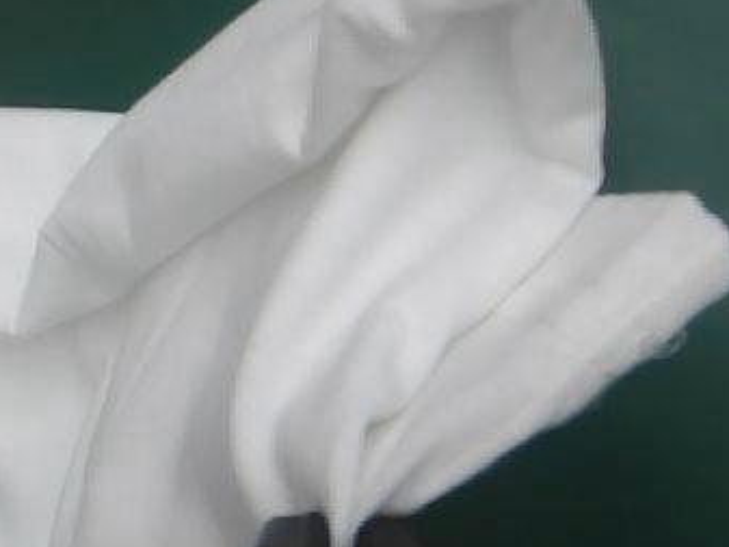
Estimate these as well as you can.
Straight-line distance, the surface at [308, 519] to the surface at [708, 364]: 11.6 cm.
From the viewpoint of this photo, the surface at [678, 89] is 21.1 cm away.
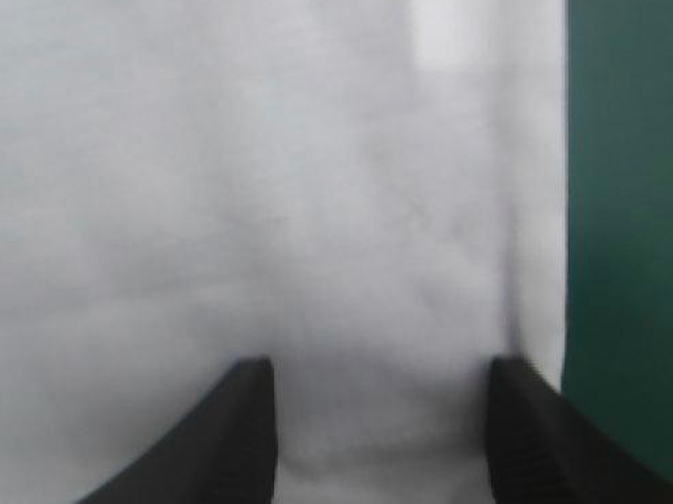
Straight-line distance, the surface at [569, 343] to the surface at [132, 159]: 8.2 cm.
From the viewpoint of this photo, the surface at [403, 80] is 10.8 cm away.
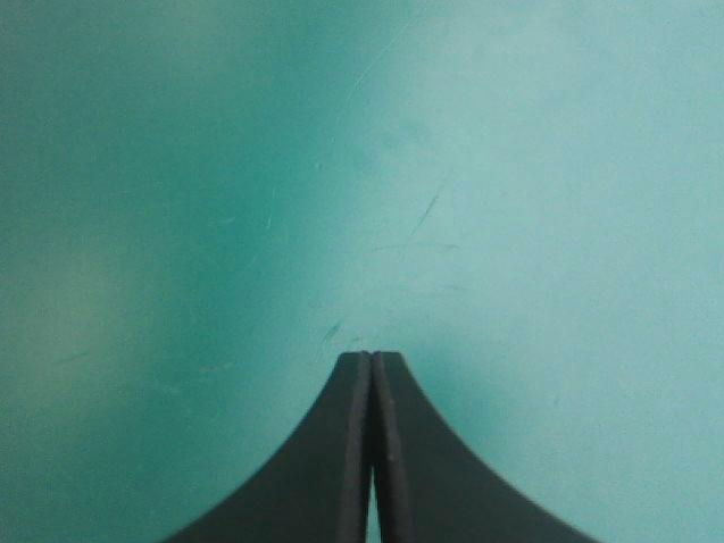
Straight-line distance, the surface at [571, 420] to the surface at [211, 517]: 24.4 cm.
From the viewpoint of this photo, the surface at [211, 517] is 6.6 cm away.
